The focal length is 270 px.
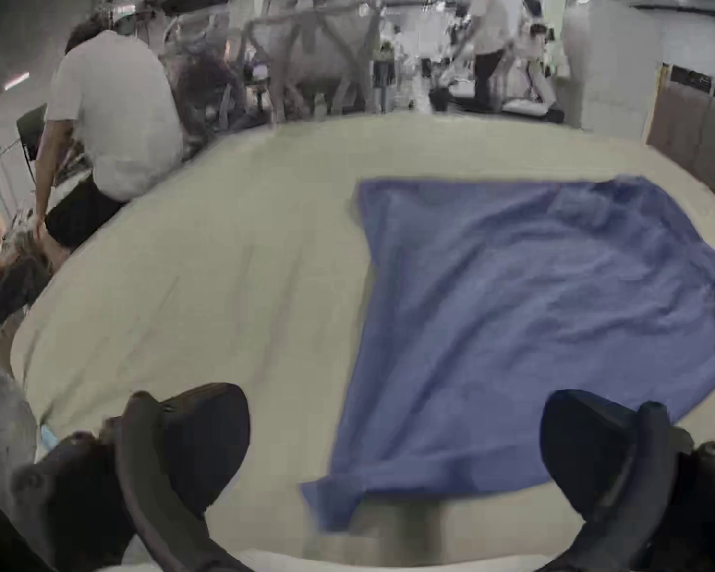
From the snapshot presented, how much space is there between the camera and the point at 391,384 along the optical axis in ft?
0.647

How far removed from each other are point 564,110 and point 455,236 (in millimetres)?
3599

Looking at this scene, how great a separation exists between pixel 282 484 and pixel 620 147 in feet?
4.135

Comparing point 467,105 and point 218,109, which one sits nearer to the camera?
point 218,109

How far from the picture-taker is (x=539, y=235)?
0.286 meters

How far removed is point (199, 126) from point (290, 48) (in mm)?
735

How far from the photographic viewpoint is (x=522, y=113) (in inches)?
79.04

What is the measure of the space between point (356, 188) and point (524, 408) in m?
0.396

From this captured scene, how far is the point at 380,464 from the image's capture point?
0.519ft

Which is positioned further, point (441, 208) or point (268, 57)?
point (268, 57)

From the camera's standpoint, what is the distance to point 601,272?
22.5 centimetres

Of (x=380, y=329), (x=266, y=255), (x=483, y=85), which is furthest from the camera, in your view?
(x=483, y=85)

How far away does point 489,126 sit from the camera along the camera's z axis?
70.7cm

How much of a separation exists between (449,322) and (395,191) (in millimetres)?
221

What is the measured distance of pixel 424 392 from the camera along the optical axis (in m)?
0.187

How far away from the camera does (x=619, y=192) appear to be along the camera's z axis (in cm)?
29.7

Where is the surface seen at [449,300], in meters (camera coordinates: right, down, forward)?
(0.084, 0.014, 0.242)

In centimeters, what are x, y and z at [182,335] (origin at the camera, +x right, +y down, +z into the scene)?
(-19.0, 5.6, 25.9)

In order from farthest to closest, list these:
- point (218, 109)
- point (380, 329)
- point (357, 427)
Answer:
1. point (218, 109)
2. point (380, 329)
3. point (357, 427)

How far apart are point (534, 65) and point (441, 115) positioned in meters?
2.284

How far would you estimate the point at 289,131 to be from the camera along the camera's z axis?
861 mm

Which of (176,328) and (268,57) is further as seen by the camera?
(268,57)

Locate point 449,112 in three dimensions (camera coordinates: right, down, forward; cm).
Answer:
(113.1, -222.4, 287.7)
